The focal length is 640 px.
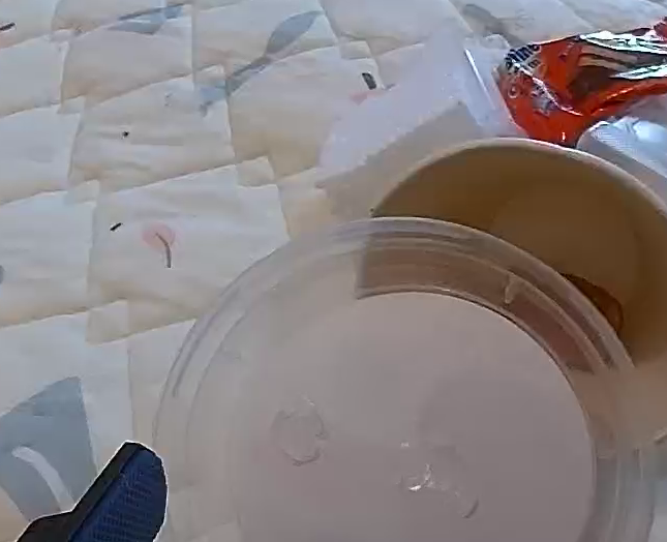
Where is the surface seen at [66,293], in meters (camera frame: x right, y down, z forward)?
(-0.097, 0.008, 0.218)

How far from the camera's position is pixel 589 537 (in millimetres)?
106

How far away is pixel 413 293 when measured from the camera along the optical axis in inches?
4.96

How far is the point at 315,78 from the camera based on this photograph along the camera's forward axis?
309mm

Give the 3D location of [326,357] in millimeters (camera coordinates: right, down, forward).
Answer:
(-2, 17, 126)

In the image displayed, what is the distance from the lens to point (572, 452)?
0.110 metres

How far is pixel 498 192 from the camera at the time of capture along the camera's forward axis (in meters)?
0.128

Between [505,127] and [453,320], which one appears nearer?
[453,320]

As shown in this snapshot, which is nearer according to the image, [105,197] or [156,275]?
[156,275]

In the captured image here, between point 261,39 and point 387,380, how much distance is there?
0.868ft

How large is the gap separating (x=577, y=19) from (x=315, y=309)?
31.7 centimetres

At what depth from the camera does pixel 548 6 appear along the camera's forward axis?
0.362 metres

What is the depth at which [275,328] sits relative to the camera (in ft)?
0.428

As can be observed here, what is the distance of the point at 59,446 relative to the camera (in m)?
0.171

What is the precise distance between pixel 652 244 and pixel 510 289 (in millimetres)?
30

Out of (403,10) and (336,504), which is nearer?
(336,504)

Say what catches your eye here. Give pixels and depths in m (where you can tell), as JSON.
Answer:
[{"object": "orange snack wrapper", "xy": [604, 80], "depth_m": 0.234}, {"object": "clear plastic container", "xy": [407, 462]}, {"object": "white quilted blanket", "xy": [25, 183], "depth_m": 0.266}]
